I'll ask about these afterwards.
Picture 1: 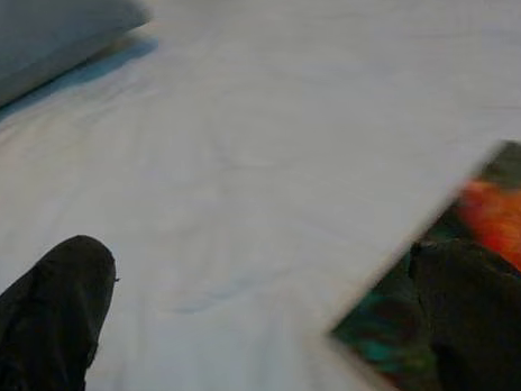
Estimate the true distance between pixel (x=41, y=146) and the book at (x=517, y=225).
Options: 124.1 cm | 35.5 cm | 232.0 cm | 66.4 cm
35.5 cm
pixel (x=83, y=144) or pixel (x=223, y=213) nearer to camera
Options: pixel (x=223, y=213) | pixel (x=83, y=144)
pixel (x=223, y=213)
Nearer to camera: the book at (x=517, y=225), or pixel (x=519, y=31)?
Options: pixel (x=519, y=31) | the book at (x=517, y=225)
the book at (x=517, y=225)
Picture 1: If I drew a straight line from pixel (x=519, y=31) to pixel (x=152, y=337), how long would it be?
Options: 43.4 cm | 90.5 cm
43.4 cm
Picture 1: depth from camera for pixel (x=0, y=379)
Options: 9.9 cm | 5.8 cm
5.8 cm
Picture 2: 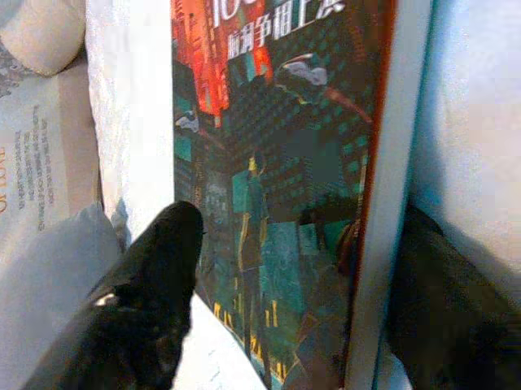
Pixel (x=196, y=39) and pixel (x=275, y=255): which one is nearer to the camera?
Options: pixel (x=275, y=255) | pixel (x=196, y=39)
pixel (x=275, y=255)
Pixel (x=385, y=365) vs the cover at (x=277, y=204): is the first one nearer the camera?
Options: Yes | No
Yes
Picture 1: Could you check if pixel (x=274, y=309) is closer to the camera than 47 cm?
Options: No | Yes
Yes
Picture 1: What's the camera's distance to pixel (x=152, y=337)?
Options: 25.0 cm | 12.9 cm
25.0 cm
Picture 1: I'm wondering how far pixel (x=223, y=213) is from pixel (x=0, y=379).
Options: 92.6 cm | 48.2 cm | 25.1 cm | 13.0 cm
25.1 cm
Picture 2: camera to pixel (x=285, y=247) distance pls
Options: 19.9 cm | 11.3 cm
11.3 cm
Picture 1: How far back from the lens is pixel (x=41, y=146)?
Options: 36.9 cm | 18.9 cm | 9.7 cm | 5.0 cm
36.9 cm
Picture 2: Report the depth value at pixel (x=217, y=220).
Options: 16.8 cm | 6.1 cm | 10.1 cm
16.8 cm
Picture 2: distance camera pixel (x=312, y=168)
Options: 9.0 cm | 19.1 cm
9.0 cm
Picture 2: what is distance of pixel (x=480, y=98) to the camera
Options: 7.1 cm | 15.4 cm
7.1 cm
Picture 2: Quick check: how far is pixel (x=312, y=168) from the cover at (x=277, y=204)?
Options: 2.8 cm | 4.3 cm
2.8 cm
